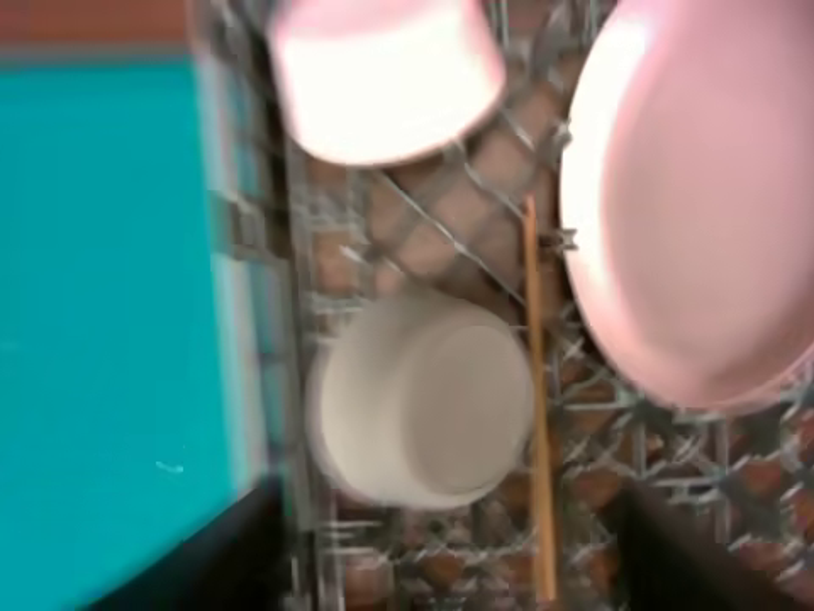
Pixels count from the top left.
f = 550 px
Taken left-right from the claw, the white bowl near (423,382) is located 1.3cm left.
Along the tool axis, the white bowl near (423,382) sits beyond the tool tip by 14.4cm.
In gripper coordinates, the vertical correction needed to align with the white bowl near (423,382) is 6.8cm down.
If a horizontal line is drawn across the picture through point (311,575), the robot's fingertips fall above it.
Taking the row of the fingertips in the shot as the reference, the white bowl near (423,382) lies above it.
